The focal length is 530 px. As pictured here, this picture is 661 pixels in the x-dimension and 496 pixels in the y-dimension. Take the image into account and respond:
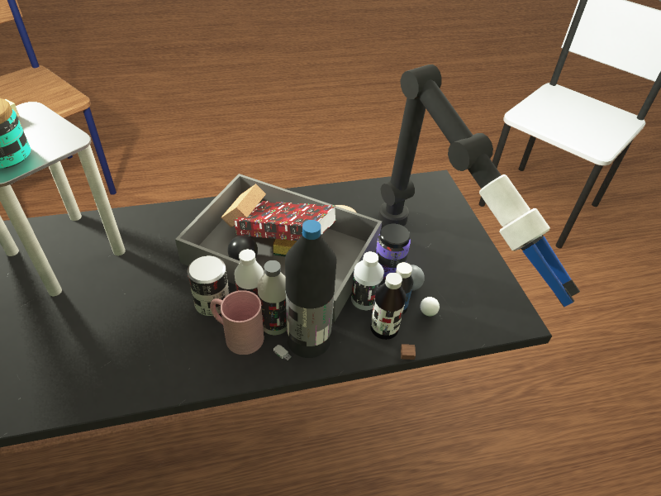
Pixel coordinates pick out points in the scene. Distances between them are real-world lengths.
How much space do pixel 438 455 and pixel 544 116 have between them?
137.3 centimetres

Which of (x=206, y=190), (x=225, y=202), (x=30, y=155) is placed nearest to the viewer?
(x=30, y=155)

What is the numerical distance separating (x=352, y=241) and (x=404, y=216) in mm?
144

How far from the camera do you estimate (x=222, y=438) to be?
159.8cm

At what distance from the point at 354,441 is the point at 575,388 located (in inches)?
30.63

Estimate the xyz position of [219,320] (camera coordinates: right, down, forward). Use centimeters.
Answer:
(-22.0, 14.3, 104.7)

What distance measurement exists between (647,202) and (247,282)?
2.240m

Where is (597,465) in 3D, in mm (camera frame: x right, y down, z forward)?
(805, 655, 1589)

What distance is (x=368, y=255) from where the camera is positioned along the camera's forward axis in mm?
1051

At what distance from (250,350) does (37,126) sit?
59.8cm

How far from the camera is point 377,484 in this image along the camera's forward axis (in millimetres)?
1522

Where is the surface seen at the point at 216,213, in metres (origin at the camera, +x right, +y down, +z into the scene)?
(-0.272, -0.081, 1.253)

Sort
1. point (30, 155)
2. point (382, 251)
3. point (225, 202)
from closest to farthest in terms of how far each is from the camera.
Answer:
point (30, 155)
point (382, 251)
point (225, 202)

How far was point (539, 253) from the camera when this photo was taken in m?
0.896

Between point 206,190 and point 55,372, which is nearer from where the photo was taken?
point 55,372

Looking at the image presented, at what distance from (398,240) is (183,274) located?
1.565 ft

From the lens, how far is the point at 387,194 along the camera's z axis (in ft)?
4.092

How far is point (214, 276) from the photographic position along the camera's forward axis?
102.2cm

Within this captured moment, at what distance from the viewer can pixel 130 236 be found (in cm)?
124.5

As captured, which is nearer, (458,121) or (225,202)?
(458,121)

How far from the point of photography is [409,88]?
3.403 ft

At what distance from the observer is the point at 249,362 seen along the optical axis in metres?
1.018
